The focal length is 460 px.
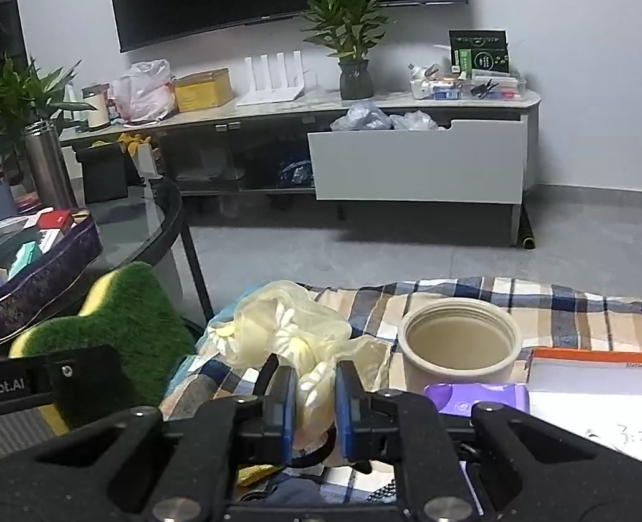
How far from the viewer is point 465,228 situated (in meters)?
1.535

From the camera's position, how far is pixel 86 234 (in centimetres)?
58.6

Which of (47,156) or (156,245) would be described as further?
(47,156)

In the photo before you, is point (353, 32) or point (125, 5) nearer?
point (353, 32)

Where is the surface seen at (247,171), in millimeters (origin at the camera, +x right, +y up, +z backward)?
(-258, 317, -1610)

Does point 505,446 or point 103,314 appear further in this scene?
point 103,314

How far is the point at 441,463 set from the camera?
7.2 centimetres

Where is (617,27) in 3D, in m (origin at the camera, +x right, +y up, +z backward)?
(1.038, 0.815, -1.226)

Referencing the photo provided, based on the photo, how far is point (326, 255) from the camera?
1501 mm

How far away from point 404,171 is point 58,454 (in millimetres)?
1276

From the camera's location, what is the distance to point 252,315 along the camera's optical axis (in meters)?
0.175

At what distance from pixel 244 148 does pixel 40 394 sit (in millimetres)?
1473

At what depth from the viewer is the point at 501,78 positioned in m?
1.323

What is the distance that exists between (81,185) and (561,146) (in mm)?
1581

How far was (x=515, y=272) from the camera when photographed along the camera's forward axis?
127.9cm

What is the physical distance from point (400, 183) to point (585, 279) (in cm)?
61.7

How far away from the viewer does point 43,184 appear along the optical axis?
0.750 metres
